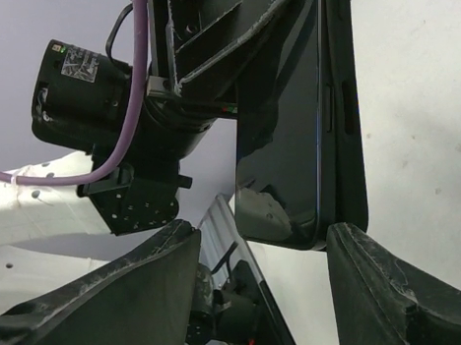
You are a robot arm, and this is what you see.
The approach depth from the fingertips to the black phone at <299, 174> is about 0.9 inches.
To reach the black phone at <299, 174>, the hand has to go right.
